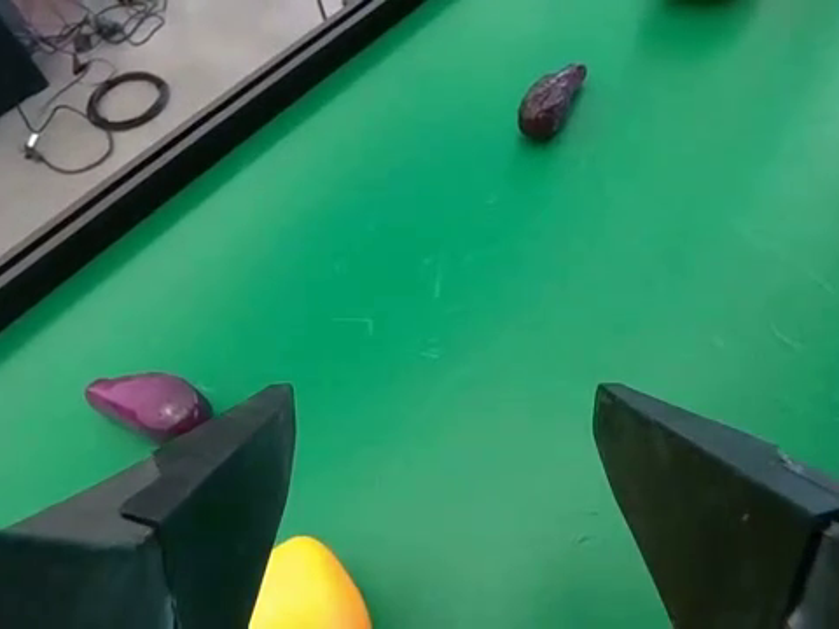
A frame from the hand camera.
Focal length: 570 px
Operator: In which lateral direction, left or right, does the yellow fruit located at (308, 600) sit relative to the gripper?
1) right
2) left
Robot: 2)
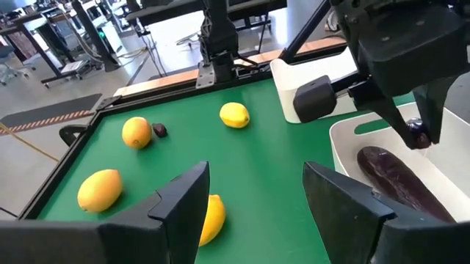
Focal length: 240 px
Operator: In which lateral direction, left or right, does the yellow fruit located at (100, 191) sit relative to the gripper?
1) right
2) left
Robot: 2)
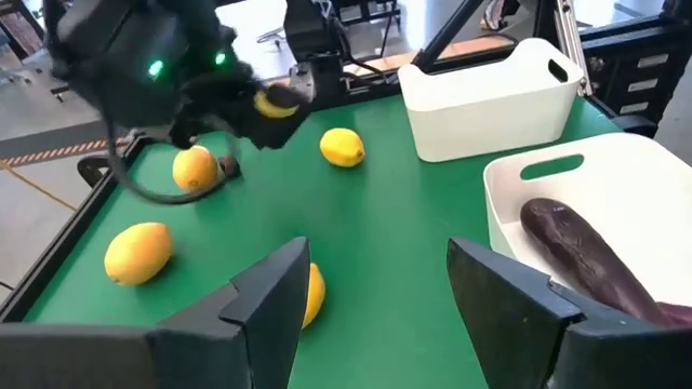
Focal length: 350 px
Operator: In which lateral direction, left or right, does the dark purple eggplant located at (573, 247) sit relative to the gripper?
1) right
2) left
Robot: 1)
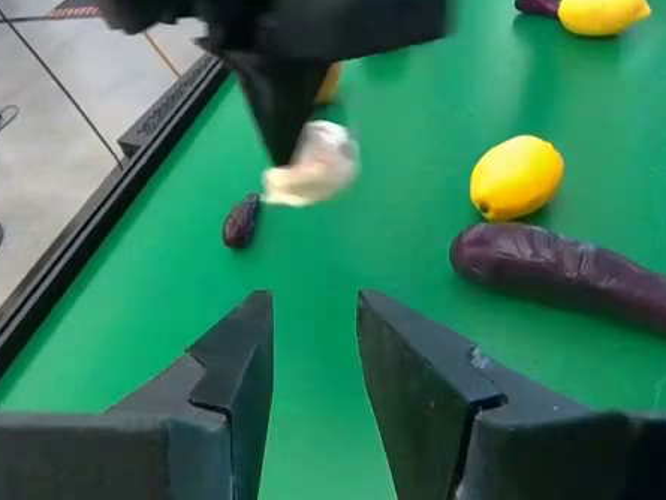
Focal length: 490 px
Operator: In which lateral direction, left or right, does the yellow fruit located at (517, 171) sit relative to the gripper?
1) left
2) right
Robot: 2)
